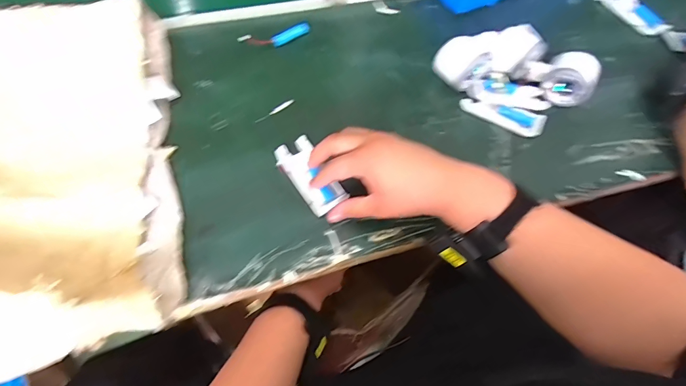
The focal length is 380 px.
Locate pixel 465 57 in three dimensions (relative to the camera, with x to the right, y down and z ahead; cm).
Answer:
(17.3, -19.1, 54.1)

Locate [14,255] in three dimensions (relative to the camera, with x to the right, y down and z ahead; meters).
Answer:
(-0.291, 0.055, 0.336)

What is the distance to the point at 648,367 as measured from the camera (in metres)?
0.334

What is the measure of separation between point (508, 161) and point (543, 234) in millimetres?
144

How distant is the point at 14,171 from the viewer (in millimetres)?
400

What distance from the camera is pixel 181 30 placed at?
0.548 meters

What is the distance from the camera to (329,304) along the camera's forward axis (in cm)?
105.8

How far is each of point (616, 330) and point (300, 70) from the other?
477 mm

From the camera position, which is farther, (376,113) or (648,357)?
(376,113)

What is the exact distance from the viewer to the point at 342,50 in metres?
0.580

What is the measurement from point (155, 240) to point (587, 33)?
740 millimetres

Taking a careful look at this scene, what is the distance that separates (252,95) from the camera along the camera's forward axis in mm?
521

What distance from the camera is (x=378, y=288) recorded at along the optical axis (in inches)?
43.09

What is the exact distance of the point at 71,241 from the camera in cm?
37.4

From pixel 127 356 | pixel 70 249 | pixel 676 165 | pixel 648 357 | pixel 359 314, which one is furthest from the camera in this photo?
pixel 359 314

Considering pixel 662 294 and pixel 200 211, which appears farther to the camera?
pixel 200 211

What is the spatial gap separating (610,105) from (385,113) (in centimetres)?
33.0

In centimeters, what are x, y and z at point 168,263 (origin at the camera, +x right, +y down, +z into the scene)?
(-17.9, 7.2, 39.0)

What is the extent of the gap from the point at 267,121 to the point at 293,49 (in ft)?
0.433

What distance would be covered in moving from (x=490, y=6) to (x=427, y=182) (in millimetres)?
427

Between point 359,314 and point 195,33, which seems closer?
point 195,33

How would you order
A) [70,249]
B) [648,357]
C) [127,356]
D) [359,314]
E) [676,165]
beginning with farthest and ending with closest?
[359,314] → [127,356] → [676,165] → [70,249] → [648,357]

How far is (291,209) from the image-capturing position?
0.463 m
